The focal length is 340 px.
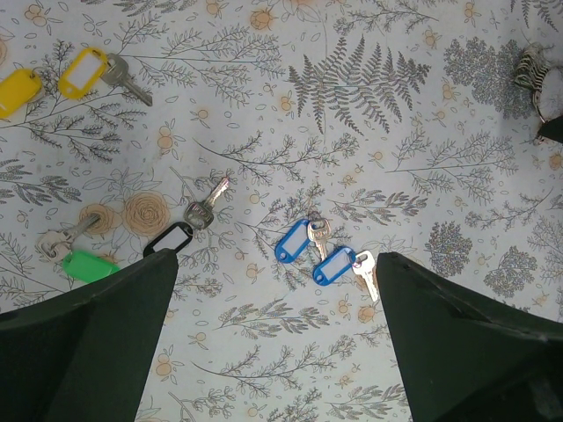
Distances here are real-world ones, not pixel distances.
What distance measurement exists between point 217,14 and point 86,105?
142mm

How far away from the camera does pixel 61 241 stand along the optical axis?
0.28 metres

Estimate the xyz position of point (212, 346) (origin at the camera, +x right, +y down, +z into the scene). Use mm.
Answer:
(-65, 120, 312)

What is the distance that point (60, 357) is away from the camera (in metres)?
0.07

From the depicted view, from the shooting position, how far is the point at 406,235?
0.36m

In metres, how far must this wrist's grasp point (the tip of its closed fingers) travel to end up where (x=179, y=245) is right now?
0.18

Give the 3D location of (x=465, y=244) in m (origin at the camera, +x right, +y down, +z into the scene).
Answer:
(0.200, 0.032, 0.374)

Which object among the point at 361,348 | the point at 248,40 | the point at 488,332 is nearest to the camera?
the point at 488,332

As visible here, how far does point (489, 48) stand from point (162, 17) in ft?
1.14

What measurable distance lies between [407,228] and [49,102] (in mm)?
349

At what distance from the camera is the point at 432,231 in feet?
1.19

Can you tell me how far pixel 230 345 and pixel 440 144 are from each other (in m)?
0.30

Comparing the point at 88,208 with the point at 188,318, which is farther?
the point at 188,318

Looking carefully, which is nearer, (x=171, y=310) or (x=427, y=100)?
(x=171, y=310)

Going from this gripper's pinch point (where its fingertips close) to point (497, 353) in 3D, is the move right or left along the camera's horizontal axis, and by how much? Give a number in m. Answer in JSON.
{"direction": "right", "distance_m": 0.047}

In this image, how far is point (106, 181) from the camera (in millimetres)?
290

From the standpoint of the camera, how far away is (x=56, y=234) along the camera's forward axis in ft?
0.92

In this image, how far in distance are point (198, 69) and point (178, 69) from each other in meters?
0.02

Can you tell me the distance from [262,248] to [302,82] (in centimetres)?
16.4

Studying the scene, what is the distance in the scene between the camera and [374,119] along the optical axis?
1.138ft

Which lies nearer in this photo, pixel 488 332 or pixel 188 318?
pixel 488 332

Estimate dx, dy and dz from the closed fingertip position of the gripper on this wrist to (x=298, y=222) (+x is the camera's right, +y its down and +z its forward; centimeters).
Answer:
(1.8, -1.2, 17.9)

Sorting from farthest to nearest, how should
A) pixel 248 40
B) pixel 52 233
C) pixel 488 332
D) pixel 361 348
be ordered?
1. pixel 361 348
2. pixel 248 40
3. pixel 52 233
4. pixel 488 332

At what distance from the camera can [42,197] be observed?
0.28 meters

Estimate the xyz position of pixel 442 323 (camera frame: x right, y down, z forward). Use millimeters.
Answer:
(43, 29, 92)

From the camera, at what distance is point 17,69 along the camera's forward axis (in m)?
0.27

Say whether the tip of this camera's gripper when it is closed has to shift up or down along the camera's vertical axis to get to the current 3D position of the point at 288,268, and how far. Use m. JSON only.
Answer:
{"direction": "down", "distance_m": 0.032}
